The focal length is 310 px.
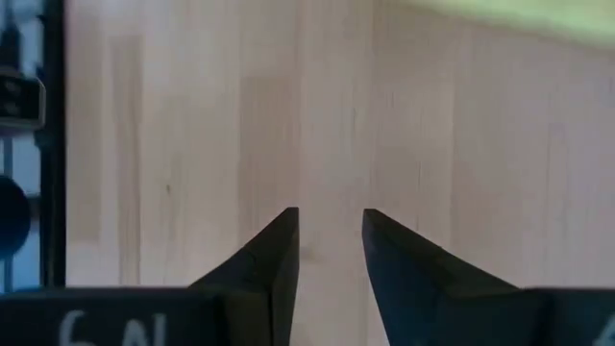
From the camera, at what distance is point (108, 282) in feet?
0.896

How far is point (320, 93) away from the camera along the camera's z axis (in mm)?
203

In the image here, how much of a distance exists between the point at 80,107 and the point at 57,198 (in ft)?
0.291

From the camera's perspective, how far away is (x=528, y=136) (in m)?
0.165

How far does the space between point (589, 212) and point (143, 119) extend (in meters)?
0.298

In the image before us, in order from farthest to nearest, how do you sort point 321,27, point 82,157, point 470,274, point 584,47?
1. point 82,157
2. point 321,27
3. point 584,47
4. point 470,274

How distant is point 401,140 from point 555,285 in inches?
4.32

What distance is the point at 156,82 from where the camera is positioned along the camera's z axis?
249 mm

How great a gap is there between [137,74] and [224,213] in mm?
137

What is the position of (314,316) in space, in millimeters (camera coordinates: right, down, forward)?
(5, 95, 208)

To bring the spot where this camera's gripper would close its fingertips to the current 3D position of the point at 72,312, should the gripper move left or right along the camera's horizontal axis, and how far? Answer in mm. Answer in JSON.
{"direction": "left", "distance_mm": 37}

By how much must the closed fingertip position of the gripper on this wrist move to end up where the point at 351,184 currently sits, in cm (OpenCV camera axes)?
(1.7, -1.2, 8.8)

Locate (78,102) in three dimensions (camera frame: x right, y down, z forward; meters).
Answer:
(-0.206, -0.064, 0.281)

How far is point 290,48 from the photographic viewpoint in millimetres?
209

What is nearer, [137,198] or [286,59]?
[286,59]

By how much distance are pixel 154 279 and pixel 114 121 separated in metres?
0.136

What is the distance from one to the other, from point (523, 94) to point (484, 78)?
0.068ft

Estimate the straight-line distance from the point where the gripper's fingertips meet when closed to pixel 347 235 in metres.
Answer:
0.094

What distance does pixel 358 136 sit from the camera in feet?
0.641

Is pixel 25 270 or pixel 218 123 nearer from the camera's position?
pixel 218 123

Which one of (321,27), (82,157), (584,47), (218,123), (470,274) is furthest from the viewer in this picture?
(82,157)

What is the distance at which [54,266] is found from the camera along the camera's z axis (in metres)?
0.294

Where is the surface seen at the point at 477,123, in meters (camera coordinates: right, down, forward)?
(0.094, -0.027, 0.173)

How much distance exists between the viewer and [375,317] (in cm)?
19.4

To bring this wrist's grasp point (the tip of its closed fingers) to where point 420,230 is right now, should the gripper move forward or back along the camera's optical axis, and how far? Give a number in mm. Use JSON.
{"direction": "forward", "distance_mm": 75}

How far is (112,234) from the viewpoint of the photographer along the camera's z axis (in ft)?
0.883

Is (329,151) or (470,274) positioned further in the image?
(329,151)
